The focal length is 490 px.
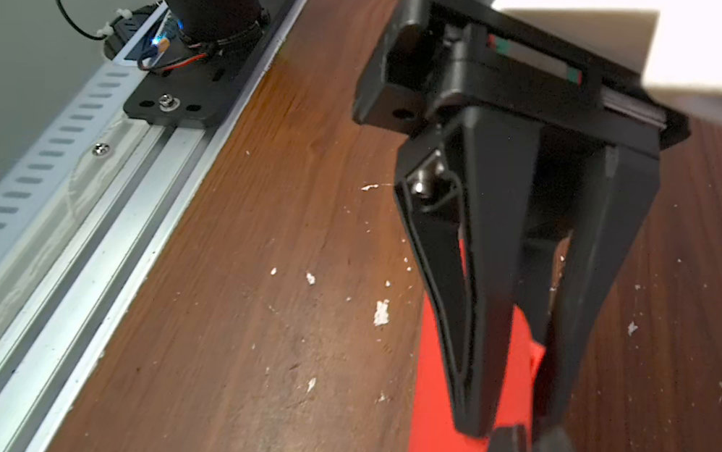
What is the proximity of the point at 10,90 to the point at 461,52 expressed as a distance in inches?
18.99

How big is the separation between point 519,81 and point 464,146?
2.3 centimetres

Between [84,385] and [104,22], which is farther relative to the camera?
[104,22]

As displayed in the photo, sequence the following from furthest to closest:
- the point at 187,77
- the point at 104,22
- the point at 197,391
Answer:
the point at 104,22, the point at 187,77, the point at 197,391

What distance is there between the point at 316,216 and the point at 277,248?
0.030m

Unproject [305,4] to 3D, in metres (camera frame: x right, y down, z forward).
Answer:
(-0.050, -0.202, 0.496)

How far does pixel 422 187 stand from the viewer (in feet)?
0.505

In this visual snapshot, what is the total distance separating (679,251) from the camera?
0.267 metres

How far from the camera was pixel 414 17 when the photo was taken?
125 mm

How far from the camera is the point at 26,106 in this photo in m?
0.480

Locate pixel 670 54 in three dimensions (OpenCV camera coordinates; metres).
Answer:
(0.051, -0.027, 0.070)

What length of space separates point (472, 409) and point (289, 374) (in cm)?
17.9

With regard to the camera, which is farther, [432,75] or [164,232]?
[164,232]

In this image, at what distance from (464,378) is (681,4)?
101mm

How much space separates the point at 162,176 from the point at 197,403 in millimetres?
169

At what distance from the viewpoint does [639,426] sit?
0.227 meters

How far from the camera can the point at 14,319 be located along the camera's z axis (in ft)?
1.192

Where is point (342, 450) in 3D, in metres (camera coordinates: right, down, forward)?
(-0.005, 0.104, 0.266)

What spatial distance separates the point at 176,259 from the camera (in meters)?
0.359

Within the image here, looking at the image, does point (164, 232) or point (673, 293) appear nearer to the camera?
point (673, 293)

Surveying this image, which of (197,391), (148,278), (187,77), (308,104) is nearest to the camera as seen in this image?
(197,391)

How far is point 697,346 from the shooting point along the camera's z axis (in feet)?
0.777

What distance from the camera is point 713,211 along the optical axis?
27.4 cm
